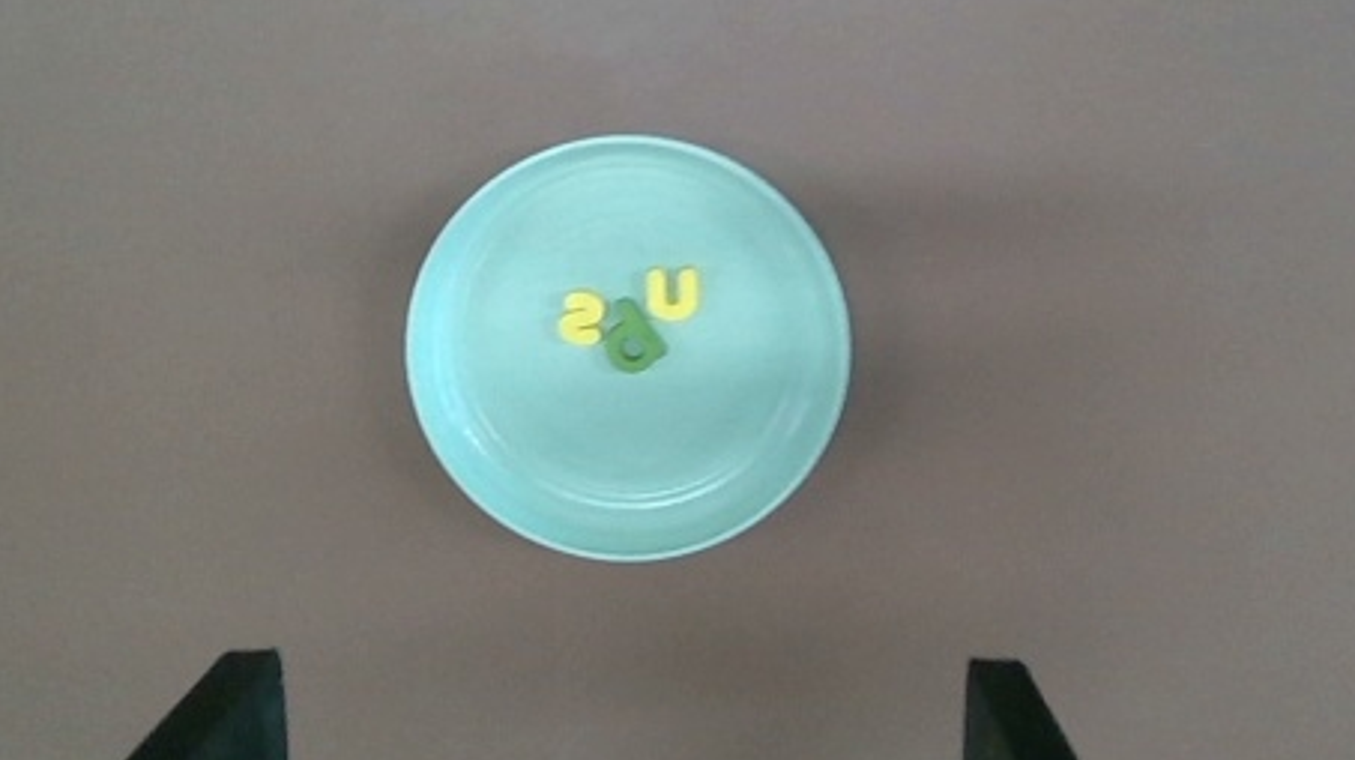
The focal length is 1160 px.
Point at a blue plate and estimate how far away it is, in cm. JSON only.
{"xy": [629, 336], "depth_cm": 53.9}
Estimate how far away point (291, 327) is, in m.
0.54
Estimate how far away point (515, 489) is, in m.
0.55
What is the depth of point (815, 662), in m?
0.57
